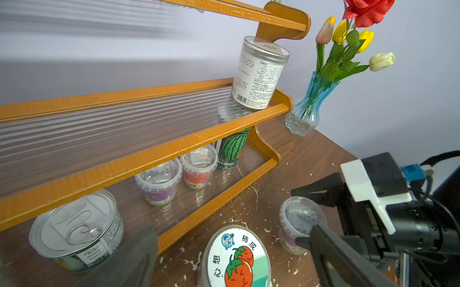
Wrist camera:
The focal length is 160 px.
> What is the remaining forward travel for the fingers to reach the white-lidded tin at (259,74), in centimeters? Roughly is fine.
23 cm
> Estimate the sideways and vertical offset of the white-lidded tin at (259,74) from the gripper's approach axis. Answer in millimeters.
46 mm to the right and 59 mm up
